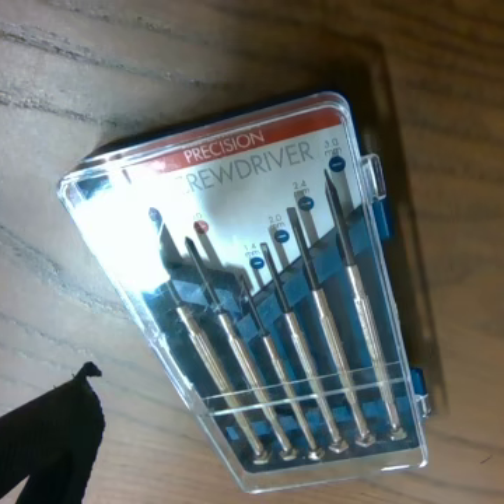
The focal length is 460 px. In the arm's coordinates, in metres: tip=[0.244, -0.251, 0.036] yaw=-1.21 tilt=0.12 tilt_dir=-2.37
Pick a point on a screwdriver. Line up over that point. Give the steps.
Screwdriver: at (361, 301)
Where the gripper would land: (306, 296)
Gap right in the image ≈ 0.016 m
Gap up in the image ≈ -0.002 m
Image right, in the arm's axes = (cos(yaw), sin(yaw)) = (cos(-1.21), sin(-1.21)) = (0.353, -0.936)
Image up, in the arm's axes = (-sin(yaw), cos(yaw)) = (0.936, 0.353)
Move = gap right × image right + gap up × image up = 0.016 × (0.353, -0.936) + (-0.002) × (0.936, 0.353) = (0.004, -0.016) m
Target = tip + move = (0.244, -0.251) + (0.004, -0.016) = (0.248, -0.267) m
Distance to move = √(0.004² + (-0.016)²) = 0.016 m
Lined up already (within 0.02 m)? 0.016 < 0.02, so yes
